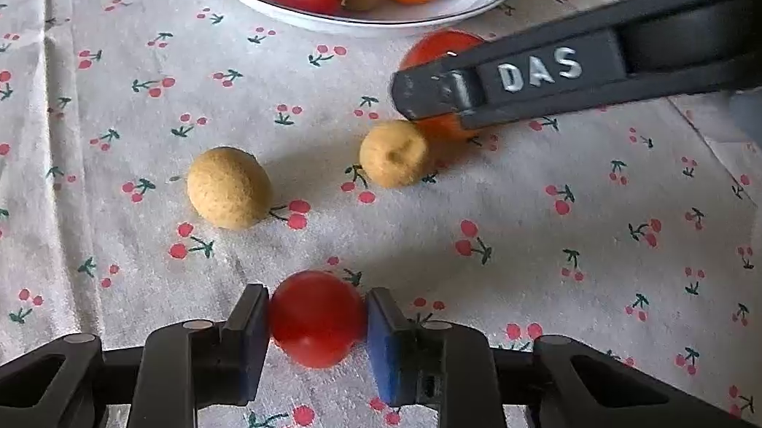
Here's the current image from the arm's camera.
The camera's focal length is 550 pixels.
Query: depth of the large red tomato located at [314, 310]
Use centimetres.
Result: The distance from the camera to the large red tomato located at [314, 310] is 14 cm.
